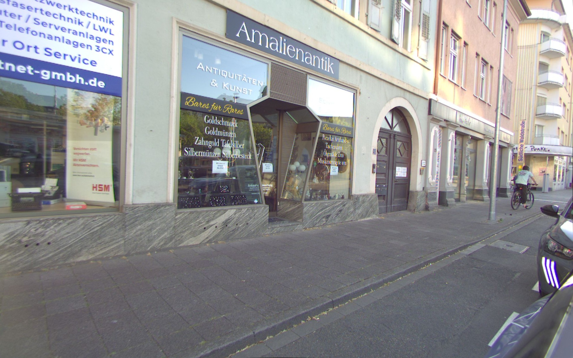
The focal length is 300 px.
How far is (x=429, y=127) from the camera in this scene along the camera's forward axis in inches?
409

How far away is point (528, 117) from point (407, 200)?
2441 centimetres

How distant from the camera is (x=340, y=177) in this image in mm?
7928

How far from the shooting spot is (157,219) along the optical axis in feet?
14.3

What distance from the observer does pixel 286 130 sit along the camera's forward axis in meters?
7.03

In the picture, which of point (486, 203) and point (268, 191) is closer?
point (268, 191)

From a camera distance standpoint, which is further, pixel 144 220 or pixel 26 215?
pixel 144 220

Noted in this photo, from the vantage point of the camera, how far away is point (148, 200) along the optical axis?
14.2 feet

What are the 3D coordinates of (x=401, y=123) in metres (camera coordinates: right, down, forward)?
(4.10, -1.74, 10.19)

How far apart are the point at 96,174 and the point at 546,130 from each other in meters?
41.5

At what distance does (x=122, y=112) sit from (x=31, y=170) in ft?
16.8

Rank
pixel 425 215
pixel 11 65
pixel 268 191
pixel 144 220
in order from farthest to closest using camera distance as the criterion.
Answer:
pixel 425 215 → pixel 268 191 → pixel 144 220 → pixel 11 65

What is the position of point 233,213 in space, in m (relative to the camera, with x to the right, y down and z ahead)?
(-0.86, 0.64, 5.22)

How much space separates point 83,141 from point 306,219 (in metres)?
4.24

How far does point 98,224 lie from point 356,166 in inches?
228

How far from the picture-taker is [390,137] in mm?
9218

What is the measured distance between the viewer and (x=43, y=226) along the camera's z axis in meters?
3.50

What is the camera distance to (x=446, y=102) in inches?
440

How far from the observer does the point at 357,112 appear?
7596 millimetres

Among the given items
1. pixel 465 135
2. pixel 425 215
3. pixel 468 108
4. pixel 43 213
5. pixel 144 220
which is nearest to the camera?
pixel 43 213

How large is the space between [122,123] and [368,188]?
6185mm

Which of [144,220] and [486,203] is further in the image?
[486,203]

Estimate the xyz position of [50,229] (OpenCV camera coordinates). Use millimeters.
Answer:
(-2752, 613, 3516)
